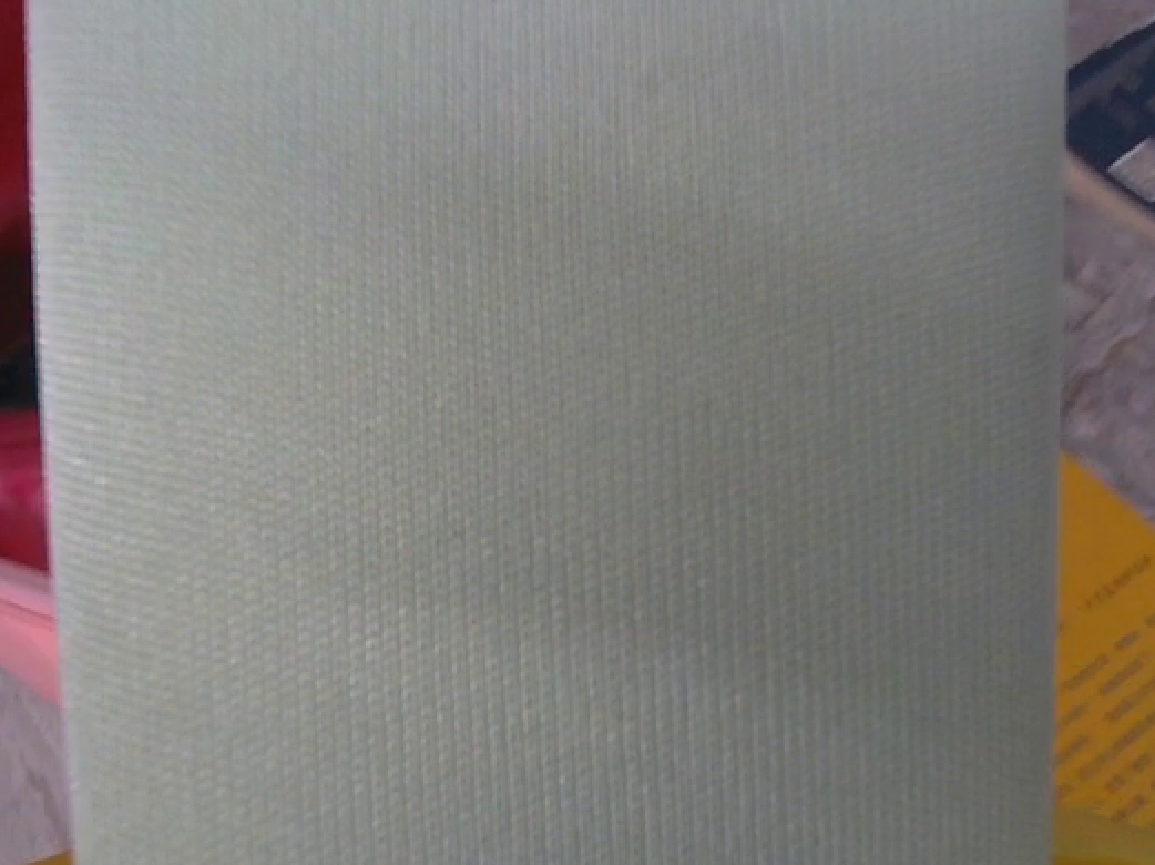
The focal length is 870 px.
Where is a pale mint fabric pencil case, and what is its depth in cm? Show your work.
Pixel: (548, 493)
Endpoints: (52, 490), (1056, 490)
Apparent size = 1056 - 52 = 1004 px
True size ≈ 6.3 cm
Depth = focal length × true size / apparent size = 870 × 6.3 / 1004 = 5.5 cm
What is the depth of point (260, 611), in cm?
5.3
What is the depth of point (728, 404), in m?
0.053
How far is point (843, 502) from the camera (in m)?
0.054
